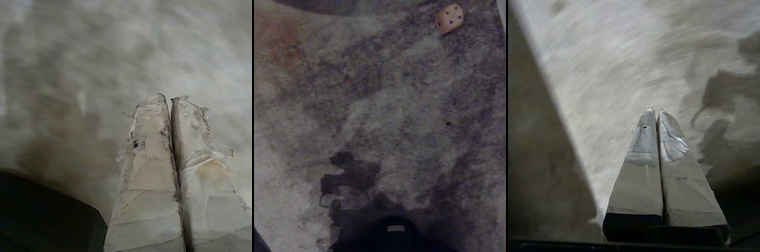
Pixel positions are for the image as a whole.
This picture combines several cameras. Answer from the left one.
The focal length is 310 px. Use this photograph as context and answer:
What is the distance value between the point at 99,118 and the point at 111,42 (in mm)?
114

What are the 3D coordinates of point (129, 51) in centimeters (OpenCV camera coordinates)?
(0.5, -9.8, 40.7)

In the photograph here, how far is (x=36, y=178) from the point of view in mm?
515

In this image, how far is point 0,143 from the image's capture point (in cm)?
49.1

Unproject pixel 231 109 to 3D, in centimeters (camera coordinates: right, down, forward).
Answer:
(15.0, -2.3, 43.3)

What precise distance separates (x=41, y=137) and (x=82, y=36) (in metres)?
0.17

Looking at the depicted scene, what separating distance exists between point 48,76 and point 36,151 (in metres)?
0.13

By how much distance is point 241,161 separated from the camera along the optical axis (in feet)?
1.54

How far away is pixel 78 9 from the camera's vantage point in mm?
389

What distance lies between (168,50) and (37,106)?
204 mm

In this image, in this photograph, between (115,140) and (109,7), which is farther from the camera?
(115,140)

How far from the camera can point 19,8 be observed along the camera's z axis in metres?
0.40

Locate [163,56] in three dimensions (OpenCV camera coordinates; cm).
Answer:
(4.9, -9.2, 40.7)

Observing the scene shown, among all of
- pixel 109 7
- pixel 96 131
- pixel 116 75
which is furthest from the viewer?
pixel 96 131

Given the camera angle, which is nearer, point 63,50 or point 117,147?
point 63,50

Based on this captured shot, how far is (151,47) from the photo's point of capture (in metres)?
0.40

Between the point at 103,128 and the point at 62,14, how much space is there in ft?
0.55

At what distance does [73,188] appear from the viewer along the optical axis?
519 mm

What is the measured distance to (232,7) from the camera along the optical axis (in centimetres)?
37.2

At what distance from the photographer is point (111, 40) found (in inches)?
15.87

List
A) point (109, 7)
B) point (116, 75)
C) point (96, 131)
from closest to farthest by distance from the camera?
point (109, 7), point (116, 75), point (96, 131)

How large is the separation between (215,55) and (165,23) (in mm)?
78
